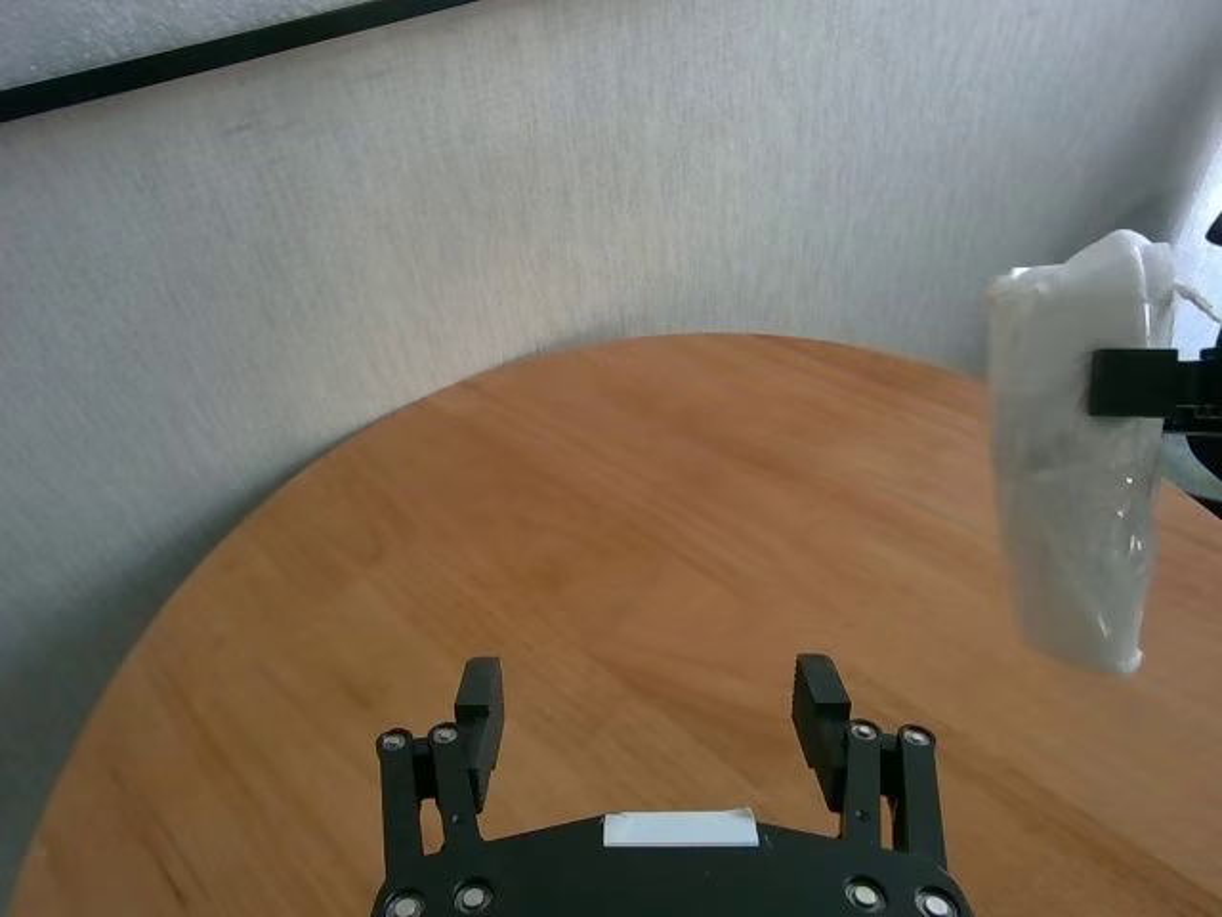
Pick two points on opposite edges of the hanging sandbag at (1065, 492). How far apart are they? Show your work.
Actual span ≈ 12.8 cm
Edge pixels: (1051, 654), (1088, 245)
Span in the image = √((1088 − 1051)² + (654 − 245)²) = 411 px
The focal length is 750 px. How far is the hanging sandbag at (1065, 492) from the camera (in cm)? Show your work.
Distance from the camera = focal length × actual span / span in the image = 750 × 12.8 / 411 = 23.4 cm
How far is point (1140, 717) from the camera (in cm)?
31.7
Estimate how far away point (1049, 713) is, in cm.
32.3
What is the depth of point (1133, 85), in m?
0.799
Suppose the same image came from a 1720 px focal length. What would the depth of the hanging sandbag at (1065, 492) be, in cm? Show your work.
Distance from the camera = focal length × actual span / span in the image = 1720 × 12.8 / 411 = 53.6 cm
